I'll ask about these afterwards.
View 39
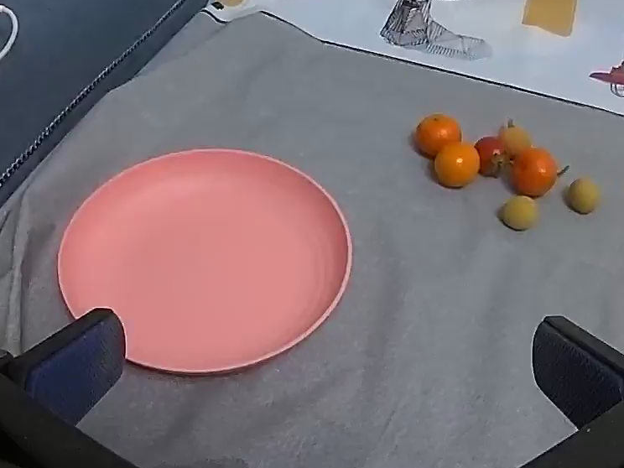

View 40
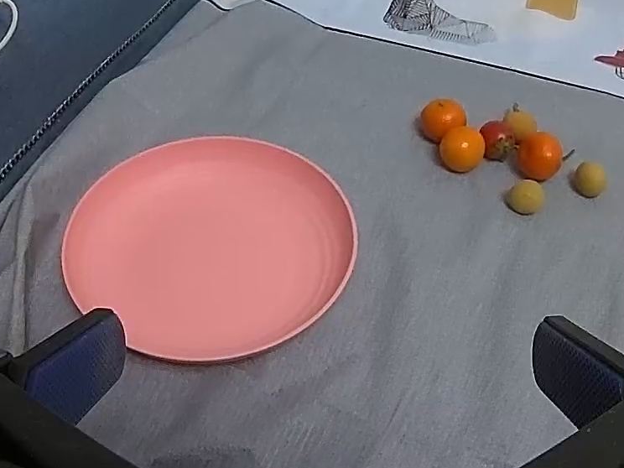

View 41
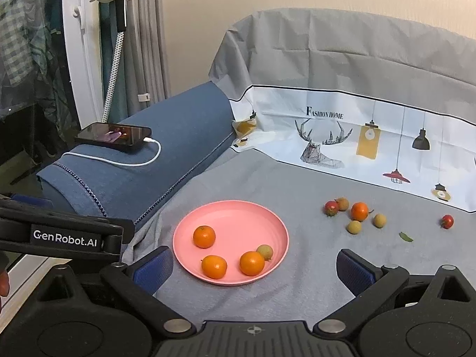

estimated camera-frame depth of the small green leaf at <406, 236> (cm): 47
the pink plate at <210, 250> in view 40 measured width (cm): 20
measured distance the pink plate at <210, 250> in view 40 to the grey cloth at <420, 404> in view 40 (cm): 18
